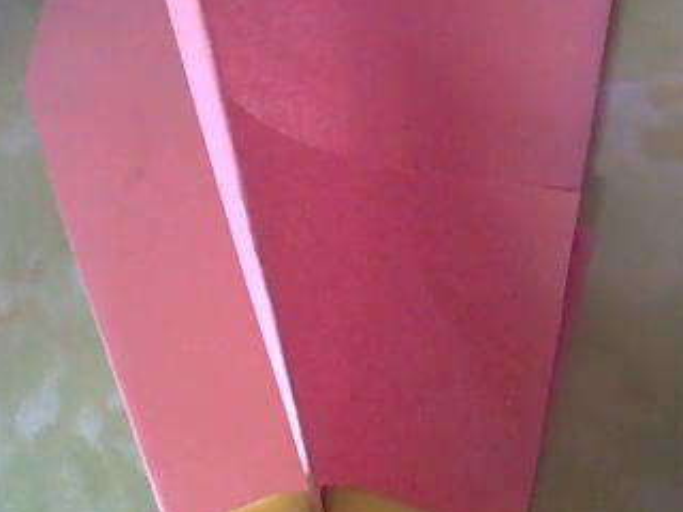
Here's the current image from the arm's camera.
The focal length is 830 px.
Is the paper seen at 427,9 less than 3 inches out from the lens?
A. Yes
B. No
B.
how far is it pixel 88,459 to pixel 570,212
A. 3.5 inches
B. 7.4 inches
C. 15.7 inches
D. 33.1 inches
A.
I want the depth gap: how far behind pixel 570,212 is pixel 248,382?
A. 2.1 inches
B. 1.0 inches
B.
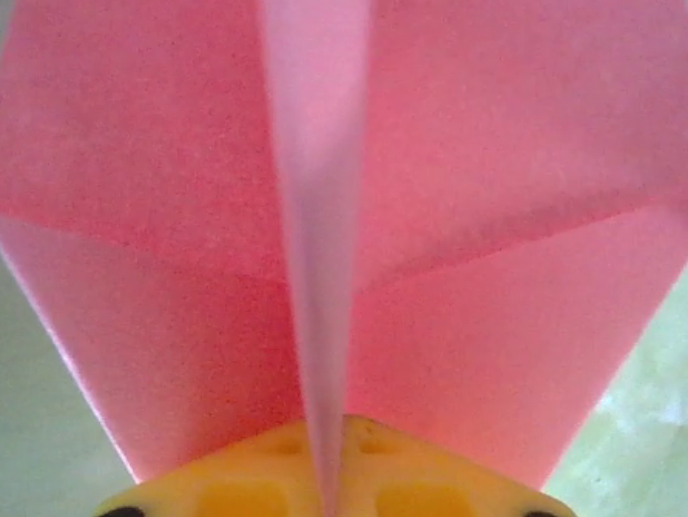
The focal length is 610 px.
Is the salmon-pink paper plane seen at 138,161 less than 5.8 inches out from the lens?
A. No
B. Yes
B.
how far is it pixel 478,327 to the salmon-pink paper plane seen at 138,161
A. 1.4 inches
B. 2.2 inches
B.
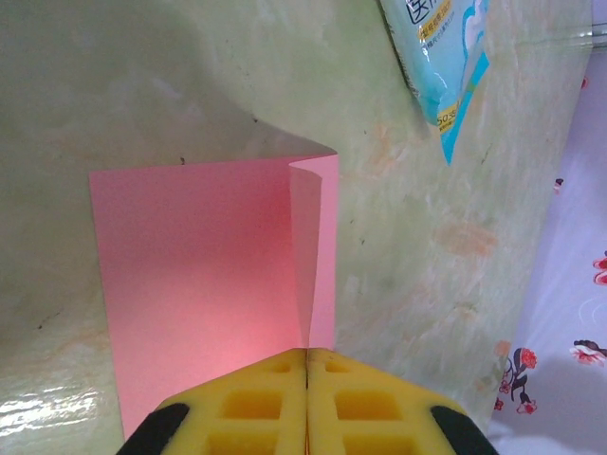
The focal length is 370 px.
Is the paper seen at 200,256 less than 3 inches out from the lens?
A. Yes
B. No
B.
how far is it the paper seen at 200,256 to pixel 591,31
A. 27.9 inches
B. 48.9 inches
A.
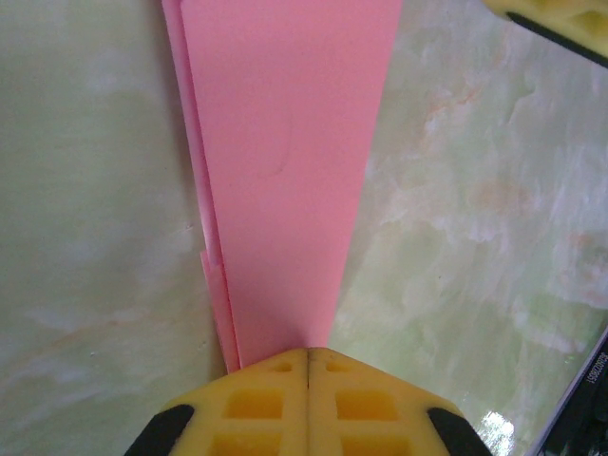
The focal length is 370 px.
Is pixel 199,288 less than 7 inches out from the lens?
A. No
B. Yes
B.
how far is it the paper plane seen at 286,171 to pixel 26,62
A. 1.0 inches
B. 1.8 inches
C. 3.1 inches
B.
